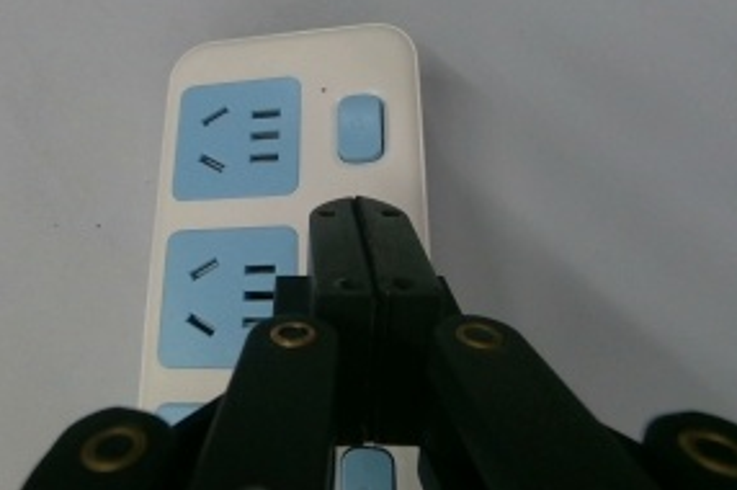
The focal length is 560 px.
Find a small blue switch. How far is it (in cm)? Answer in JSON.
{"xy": [359, 107], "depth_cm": 14.3}
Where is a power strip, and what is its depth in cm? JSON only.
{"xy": [295, 104], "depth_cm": 14.8}
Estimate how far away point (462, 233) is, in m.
0.157
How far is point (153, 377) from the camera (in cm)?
13.3
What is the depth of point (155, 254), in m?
0.143
